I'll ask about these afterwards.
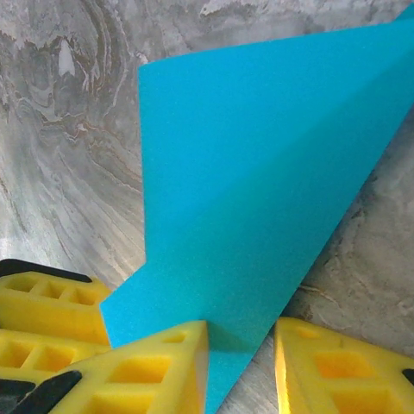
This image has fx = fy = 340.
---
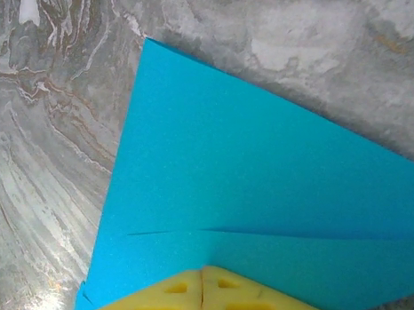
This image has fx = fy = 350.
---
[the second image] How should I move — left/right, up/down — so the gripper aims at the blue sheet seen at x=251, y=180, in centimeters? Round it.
right 1, up 3
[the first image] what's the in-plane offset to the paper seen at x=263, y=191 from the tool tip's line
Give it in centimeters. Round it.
right 1, up 4
